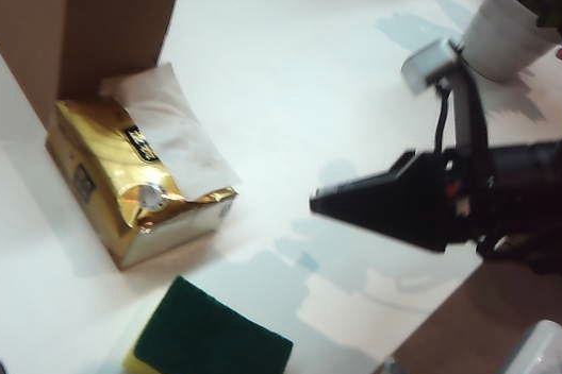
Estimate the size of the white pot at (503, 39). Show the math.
Actual span ≈ 13.3 cm
Opposite edges: (479, 72), (529, 10)
Span in pixels = √((529 - 479)² + (72 - 10)²) = 80 px
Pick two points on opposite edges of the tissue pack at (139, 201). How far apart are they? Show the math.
Actual span ≈ 14.6 cm
Opposite edges: (48, 134), (190, 239)
Span in pixels = √((190 - 48)² + (239 - 134)²) = 177 px
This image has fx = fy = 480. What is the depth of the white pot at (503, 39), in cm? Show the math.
Distance = focal length × actual span / span in pixels = 480 × 13.3 / 80 = 79.8 cm
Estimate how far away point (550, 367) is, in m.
0.490
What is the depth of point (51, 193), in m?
0.395
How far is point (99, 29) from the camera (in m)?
0.356
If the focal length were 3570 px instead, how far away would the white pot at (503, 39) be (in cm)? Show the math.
Distance = focal length × actual span / span in pixels = 3570 × 13.3 / 80 = 593.5 cm
